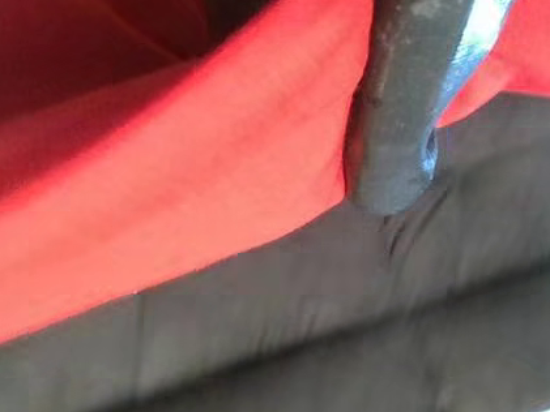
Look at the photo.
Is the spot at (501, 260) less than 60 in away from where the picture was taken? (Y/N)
Y
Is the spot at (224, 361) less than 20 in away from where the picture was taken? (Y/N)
N
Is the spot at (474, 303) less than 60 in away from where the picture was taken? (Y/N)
Y
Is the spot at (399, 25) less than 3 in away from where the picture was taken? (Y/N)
Y
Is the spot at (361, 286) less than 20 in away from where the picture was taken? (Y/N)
N
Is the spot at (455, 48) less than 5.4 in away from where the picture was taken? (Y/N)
Y
